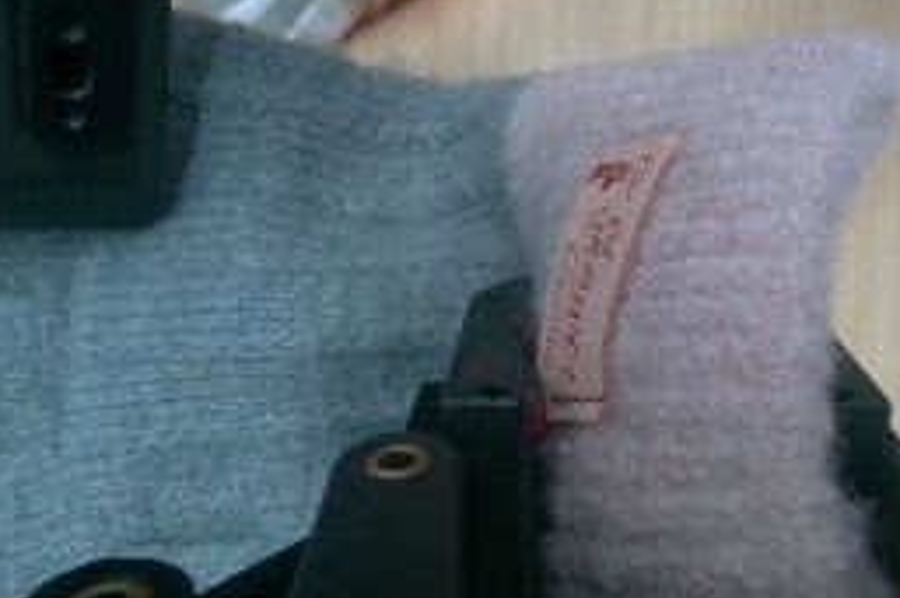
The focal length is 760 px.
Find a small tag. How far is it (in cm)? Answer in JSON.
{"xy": [611, 274], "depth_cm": 8.2}
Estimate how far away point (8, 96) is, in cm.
10.2
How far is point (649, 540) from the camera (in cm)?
7.2
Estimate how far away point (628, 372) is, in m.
0.08
